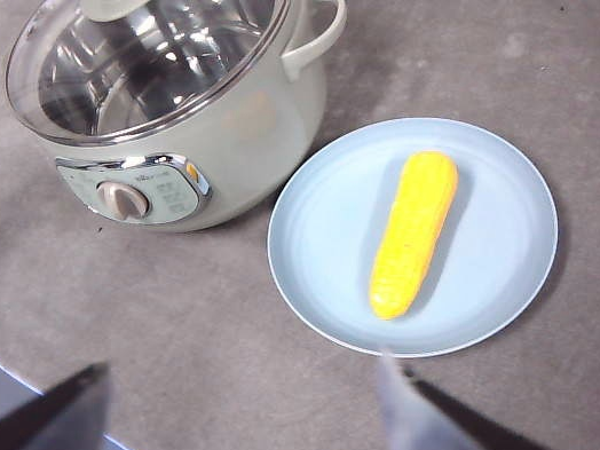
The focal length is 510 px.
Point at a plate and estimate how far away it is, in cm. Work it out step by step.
Position in the image: (497, 243)
Opposite edges: (268, 237), (557, 237)
Span in pixels = 557 - 268 = 289 px
True span ≈ 19.8 cm
Depth = focal length · true span / span in pixels = 510 · 19.8 / 289 = 34.9 cm
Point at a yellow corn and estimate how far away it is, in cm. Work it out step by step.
Position in the image: (428, 180)
Opposite edges: (383, 318), (438, 152)
Span in pixels = √((438 - 383)² + (318 - 152)²) = 175 px
True span ≈ 12.9 cm
Depth = focal length · true span / span in pixels = 510 · 12.9 / 175 = 37.6 cm
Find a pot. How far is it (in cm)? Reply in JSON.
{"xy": [174, 111], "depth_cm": 33.4}
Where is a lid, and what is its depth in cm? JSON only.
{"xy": [91, 83], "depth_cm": 46.9}
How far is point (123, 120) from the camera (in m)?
0.487
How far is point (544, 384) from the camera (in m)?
0.322
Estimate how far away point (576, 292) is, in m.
0.341
